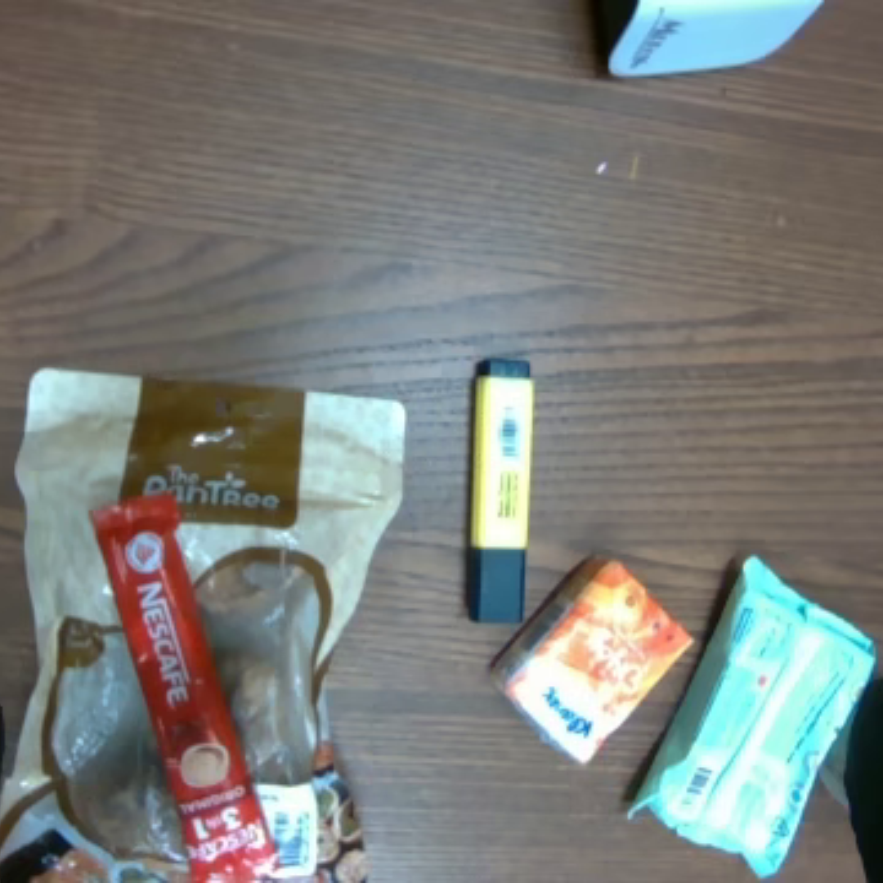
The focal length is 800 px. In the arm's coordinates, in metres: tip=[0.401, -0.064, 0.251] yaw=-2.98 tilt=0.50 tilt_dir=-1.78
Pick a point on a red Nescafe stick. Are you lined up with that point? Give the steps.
Red Nescafe stick: pixel (229, 844)
Going straight down, the gripper lands at: (300, 529)
Error right in the picture ≈ -0.027 m
Error up in the picture ≈ -0.121 m
Picture right, in the arm's axes = (cos(yaw), sin(yaw)) = (cos(-2.98), sin(-2.98)) = (-0.987, -0.161)
Picture up, in the arm's axes = (-sin(yaw), cos(yaw)) = (0.161, -0.987)
Move = error right × picture right + error up × picture up = -0.027 × (-0.987, -0.161) + (-0.121) × (0.161, -0.987) = (0.007, 0.124) m
New position = tip + move = (0.401, -0.064) + (0.007, 0.124) = (0.408, 0.060) m
Length of the move = √(0.007² + 0.124²) = 0.124 m
Lined up (within 0.02 m)? 0.124 ≥ 0.02, so no
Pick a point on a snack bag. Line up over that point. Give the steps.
Snack bag: pixel (273, 462)
Going straight down, the gripper lands at: (300, 529)
Error right in the picture ≈ -0.011 m
Error up in the picture ≈ 0.027 m
Picture right, in the arm's axes = (cos(yaw), sin(yaw)) = (cos(-2.98), sin(-2.98)) = (-0.987, -0.161)
Picture up, in the arm's axes = (-sin(yaw), cos(yaw)) = (0.161, -0.987)
Move = error right × picture right + error up × picture up = -0.011 × (-0.987, -0.161) + 0.027 × (0.161, -0.987) = (0.015, -0.025) m
New position = tip + move = (0.401, -0.064) + (0.015, -0.025) = (0.416, -0.089) m
Length of the move = √(0.015² + (-0.025)²) = 0.029 m
Lined up to begin with (within 0.02 m)? 0.029 ≥ 0.02, so no
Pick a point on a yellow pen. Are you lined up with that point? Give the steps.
Yellow pen: pixel (501, 408)
Going straight down, the gripper lands at: (300, 529)
Error right in the picture ≈ 0.088 m
Error up in the picture ≈ 0.050 m
Picture right, in the arm's axes = (cos(yaw), sin(yaw)) = (cos(-2.98), sin(-2.98)) = (-0.987, -0.161)
Picture up, in the arm's axes = (-sin(yaw), cos(yaw)) = (0.161, -0.987)
Move = error right × picture right + error up × picture up = 0.088 × (-0.987, -0.161) + 0.050 × (0.161, -0.987) = (-0.079, -0.064) m
New position = tip + move = (0.401, -0.064) + (-0.079, -0.064) = (0.322, -0.128) m
Length of the move = √((-0.079)² + (-0.064)²) = 0.102 m
Lined up (within 0.02 m)? 0.102 ≥ 0.02, so no
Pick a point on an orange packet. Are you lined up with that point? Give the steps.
Orange packet: pixel (599, 641)
Going straight down, the gripper lands at: (300, 529)
Error right in the picture ≈ 0.129 m
Error up in the picture ≈ -0.049 m
Picture right, in the arm's axes = (cos(yaw), sin(yaw)) = (cos(-2.98), sin(-2.98)) = (-0.987, -0.161)
Picture up, in the arm's axes = (-sin(yaw), cos(yaw)) = (0.161, -0.987)
Move = error right × picture right + error up × picture up = 0.129 × (-0.987, -0.161) + (-0.049) × (0.161, -0.987) = (-0.135, 0.028) m
New position = tip + move = (0.401, -0.064) + (-0.135, 0.028) = (0.266, -0.036) m
Length of the move = √((-0.135)² + 0.028²) = 0.138 m
Lined up (within 0.02 m)? 0.138 ≥ 0.02, so no
